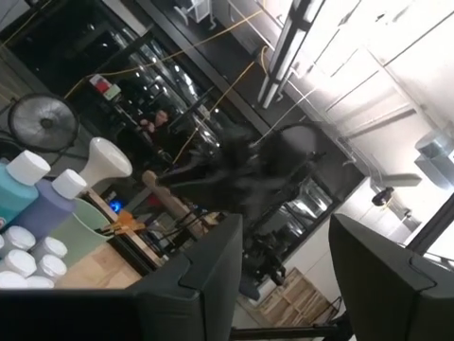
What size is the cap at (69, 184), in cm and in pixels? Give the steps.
True size ≈ 2.7 cm
Opposite edges: (59, 174), (78, 193)
Size in the image = sqrt((78 - 59)^2 + (193 - 174)^2) = 27 px
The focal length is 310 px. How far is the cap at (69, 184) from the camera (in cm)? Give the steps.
Distance = focal length * true size / size in the image = 310 * 2.7 / 27 = 31.0 cm
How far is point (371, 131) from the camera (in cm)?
383.2
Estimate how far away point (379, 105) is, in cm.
334.9
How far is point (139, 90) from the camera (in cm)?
434.6
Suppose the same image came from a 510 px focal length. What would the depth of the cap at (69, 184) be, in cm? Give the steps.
Distance = focal length * true size / size in the image = 510 * 2.7 / 27 = 51.0 cm
